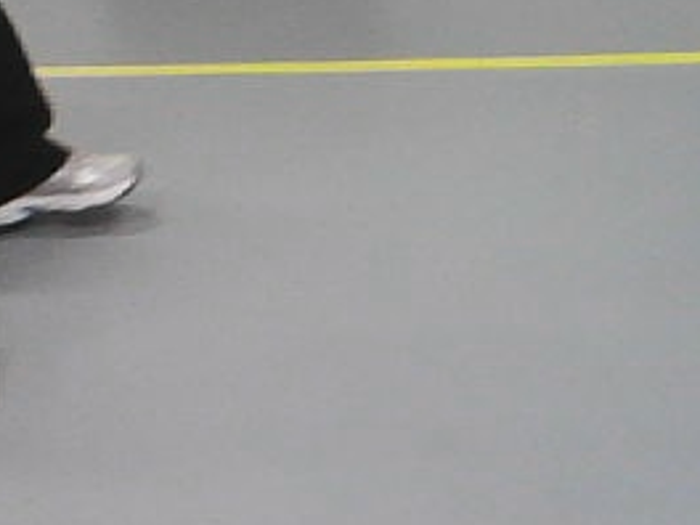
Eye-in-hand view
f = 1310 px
Question: Measure the surface at column 346, row 462 to the surface at column 168, row 470, straight line.
Answer: About 0.21 m.

Question: Which lies at a shorter distance from the camera: the surface at column 1, row 186 or the surface at column 245, row 481?
Answer: The surface at column 245, row 481.

Question: ok so the surface at column 696, row 245 and the surface at column 78, row 49, which one is further away from the camera in this shot
Answer: The surface at column 78, row 49.

Question: Would you say the surface at column 96, row 269 lies more than 0.92 m from where the camera is?
Answer: Yes.

Question: What depth does the camera see the surface at column 346, row 462 at?
Answer: About 1.56 m.

